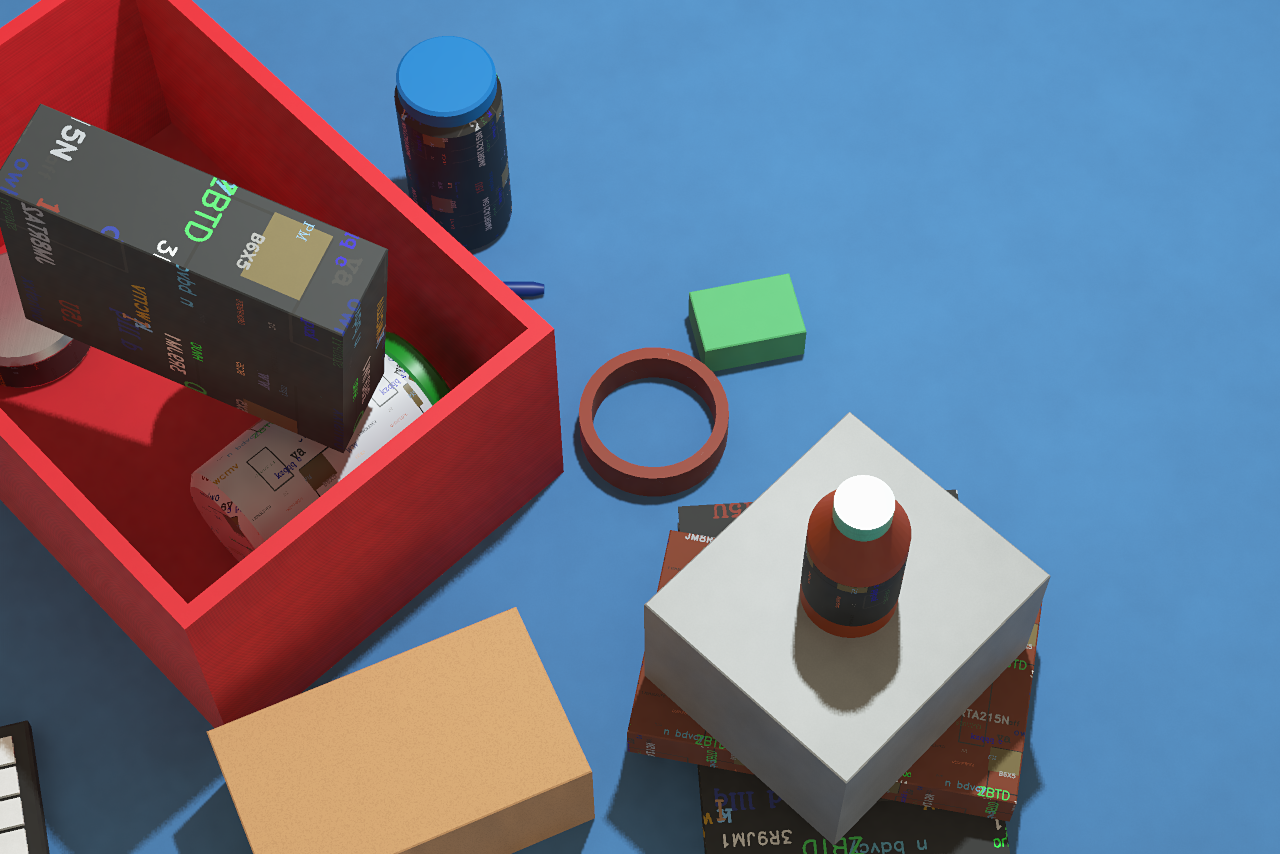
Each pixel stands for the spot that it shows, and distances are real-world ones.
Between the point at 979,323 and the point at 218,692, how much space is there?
53.4 cm

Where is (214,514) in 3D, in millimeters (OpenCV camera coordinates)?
(-247, 51, 1412)

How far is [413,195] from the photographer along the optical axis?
5.011 feet

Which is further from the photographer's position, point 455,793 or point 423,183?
point 423,183

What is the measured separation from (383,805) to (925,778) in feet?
0.97

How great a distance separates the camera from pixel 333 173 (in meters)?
1.42

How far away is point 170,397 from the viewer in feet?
4.95

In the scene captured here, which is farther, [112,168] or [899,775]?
[899,775]

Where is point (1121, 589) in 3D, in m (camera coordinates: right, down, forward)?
(0.287, 0.097, 1.448)

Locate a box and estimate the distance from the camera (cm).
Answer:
[414, 755], 131.9 cm

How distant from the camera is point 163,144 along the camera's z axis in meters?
1.60

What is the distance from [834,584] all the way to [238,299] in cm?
33.5

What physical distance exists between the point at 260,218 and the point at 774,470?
15.38 inches

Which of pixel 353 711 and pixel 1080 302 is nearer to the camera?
pixel 353 711

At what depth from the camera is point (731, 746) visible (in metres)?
1.33

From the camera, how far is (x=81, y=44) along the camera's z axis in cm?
148.7

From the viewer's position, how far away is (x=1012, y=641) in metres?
1.33

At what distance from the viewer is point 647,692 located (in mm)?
1360
